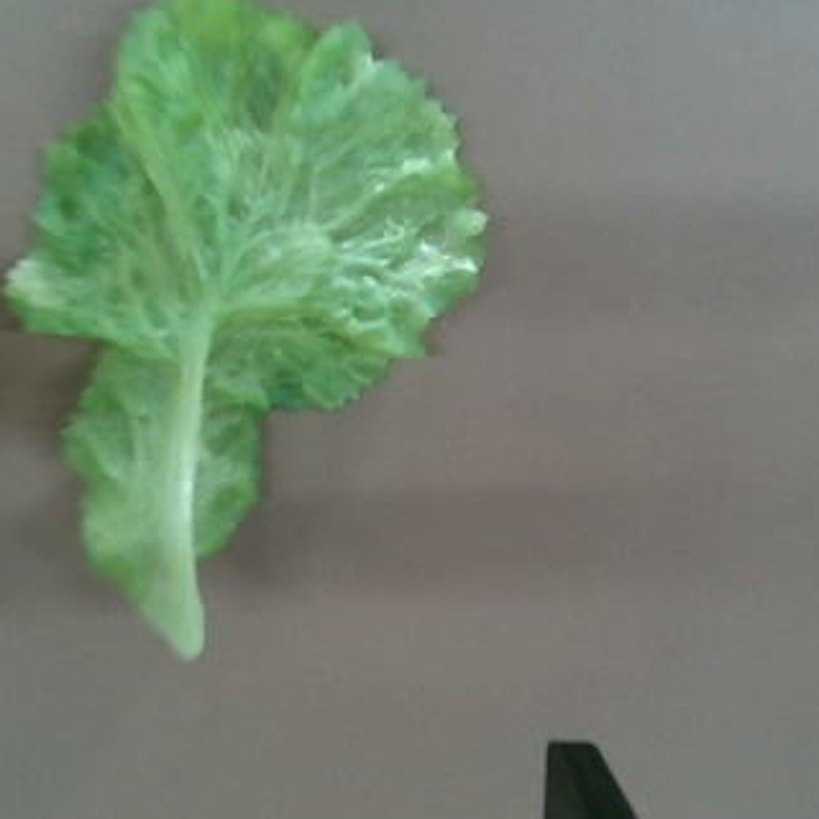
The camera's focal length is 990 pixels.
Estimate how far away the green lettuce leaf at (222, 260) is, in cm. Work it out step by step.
Physical size ≈ 13.7 cm
Edge pixels: (70, 462), (375, 58)
Size in the image = √((375 - 70)² + (462 - 58)²) = 506 px
Depth = focal length × physical size / size in the image = 990 × 13.7 / 506 = 26.8 cm
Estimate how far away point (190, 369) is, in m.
0.262
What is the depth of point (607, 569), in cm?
32.0
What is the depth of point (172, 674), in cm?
32.3
